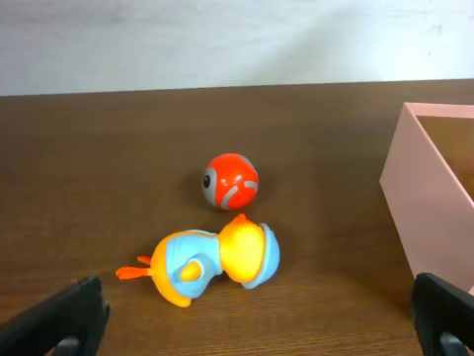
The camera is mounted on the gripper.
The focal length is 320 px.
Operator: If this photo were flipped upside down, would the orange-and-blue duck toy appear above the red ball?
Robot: yes
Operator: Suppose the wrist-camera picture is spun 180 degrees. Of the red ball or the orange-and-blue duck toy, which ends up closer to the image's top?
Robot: the orange-and-blue duck toy
